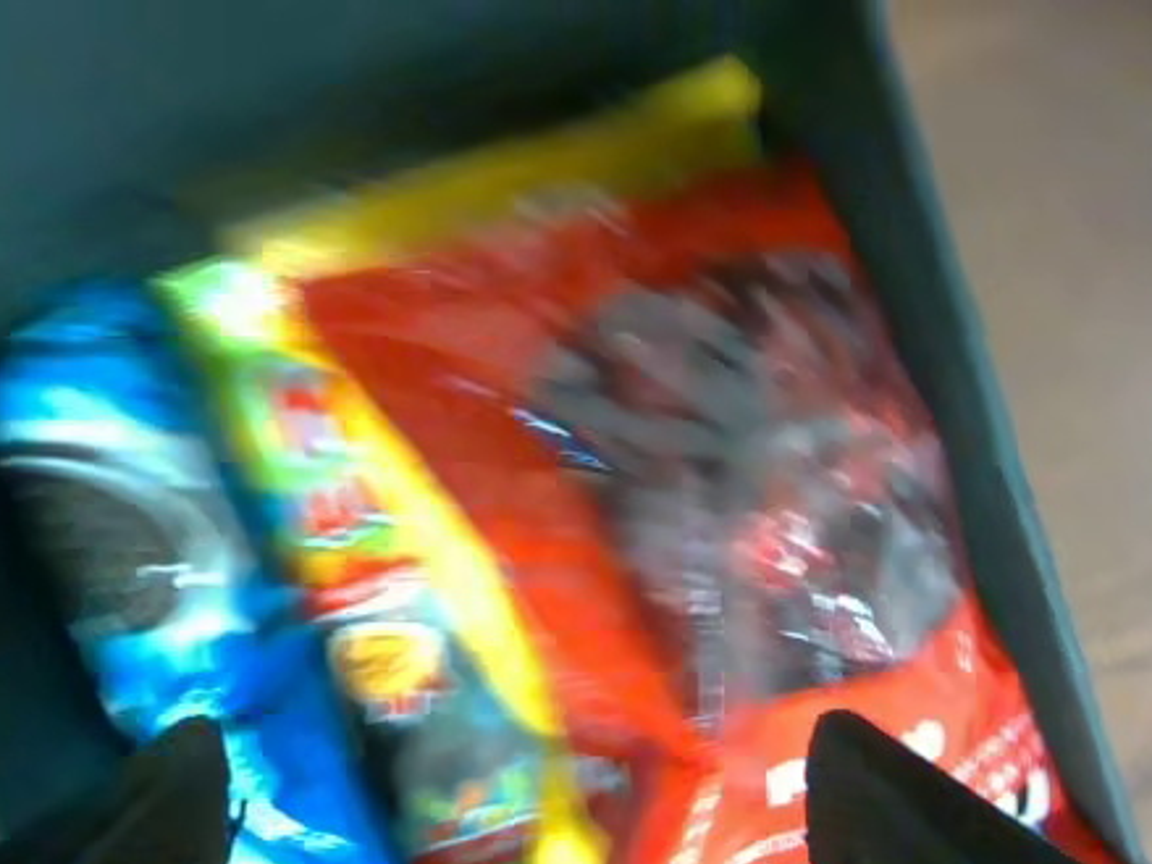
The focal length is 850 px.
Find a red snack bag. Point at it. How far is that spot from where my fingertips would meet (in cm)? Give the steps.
Where the fingertips would meet: pixel (504, 782), depth ~ 9.5 cm
Red snack bag: pixel (652, 340), depth ~ 13.5 cm
Ahead = object depth - fingertip depth = 13.5 - 9.5 = 4.0 cm
Right of the fingertips ~ 2.3 cm
Down from the fingertips ~ -5.5 cm
Straight-line distance = sqrt(ahead**2 + right**2 + down**2) = sqrt(4.0**2 + 2.3**2 + (-5.5)**2) = 7.2 cm
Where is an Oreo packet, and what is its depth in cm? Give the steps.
Pixel: (80, 405)
Edges: (97, 686), (290, 592)
Apparent size = sqrt((290 - 97)**2 + (686 - 592)**2) = 215 px
Real size ~ 4.5 cm
Depth = focal length * real size / apparent size = 850 * 4.5 / 215 = 17.8 cm
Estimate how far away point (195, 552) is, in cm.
17.8
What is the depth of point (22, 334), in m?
0.167
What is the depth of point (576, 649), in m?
0.138
